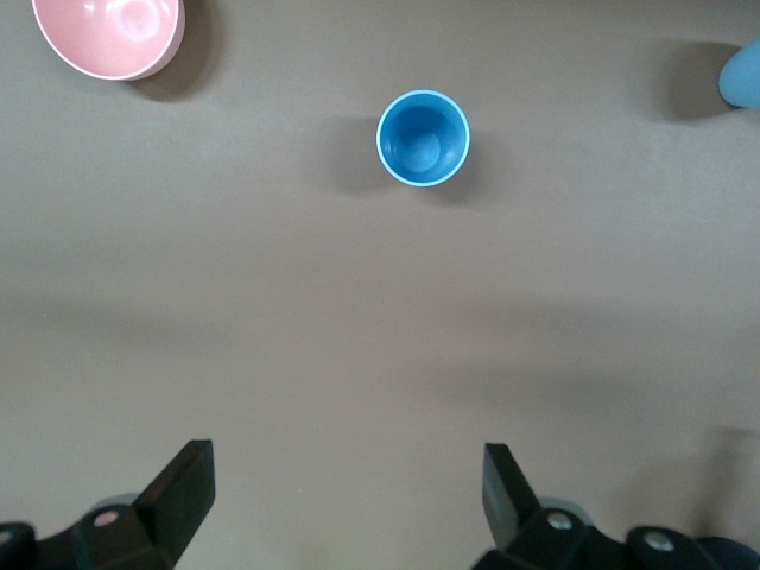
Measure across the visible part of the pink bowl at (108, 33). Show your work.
Real size ≈ 12.1 cm
Edge pixels: (46, 40), (181, 40)
Apparent size = 181 − 46 = 135 px
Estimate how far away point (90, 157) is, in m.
0.499
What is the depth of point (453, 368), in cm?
53.8
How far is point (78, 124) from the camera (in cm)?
49.2
